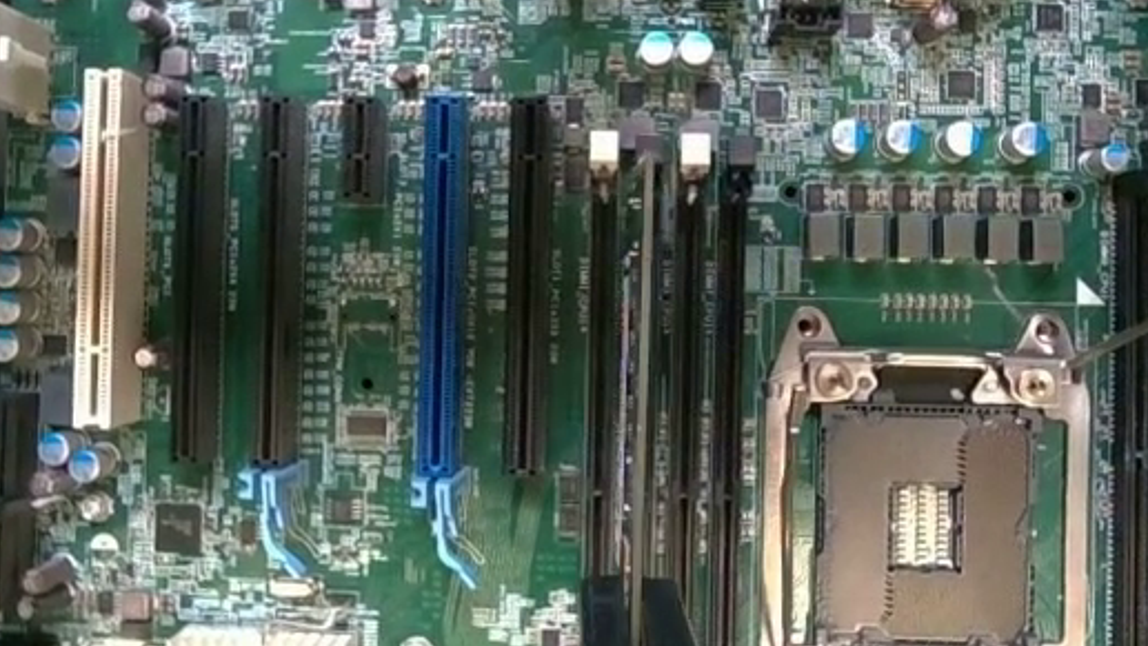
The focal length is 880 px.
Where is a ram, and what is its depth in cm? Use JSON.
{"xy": [645, 376], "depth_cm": 20.9}
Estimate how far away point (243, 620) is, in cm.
21.7
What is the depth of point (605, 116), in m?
0.215
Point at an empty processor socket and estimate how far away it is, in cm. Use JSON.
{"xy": [929, 511], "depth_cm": 20.8}
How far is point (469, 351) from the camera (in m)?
0.216
